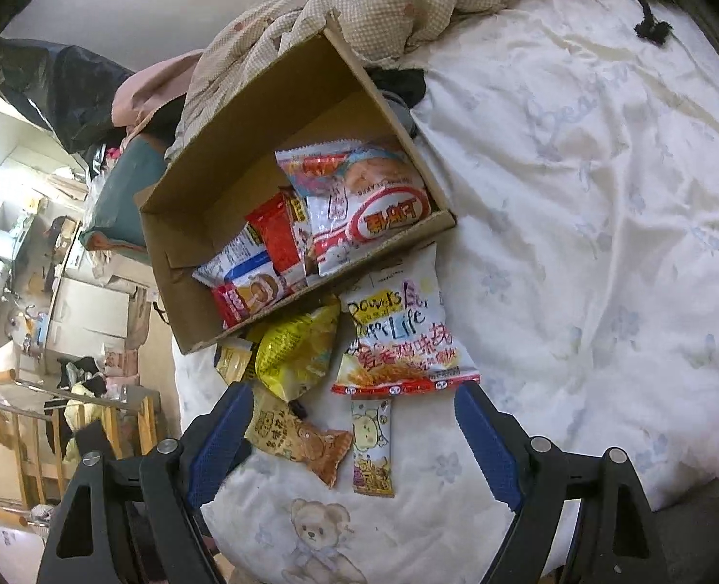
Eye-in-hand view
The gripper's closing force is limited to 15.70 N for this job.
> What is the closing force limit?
The closing force limit is 15.70 N.
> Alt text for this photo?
A gripper reaches toward snack packets in and around an open cardboard box on a patterned white sheet.
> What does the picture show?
Several colourful snack packets lie in and beside a cardboard box on a bed-like surface, with two dark gripper fingers in front and a cluttered room to the left.
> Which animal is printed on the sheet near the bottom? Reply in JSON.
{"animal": "teddy bear"}
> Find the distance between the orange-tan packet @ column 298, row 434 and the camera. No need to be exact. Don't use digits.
Two hundred forty-four millimetres.
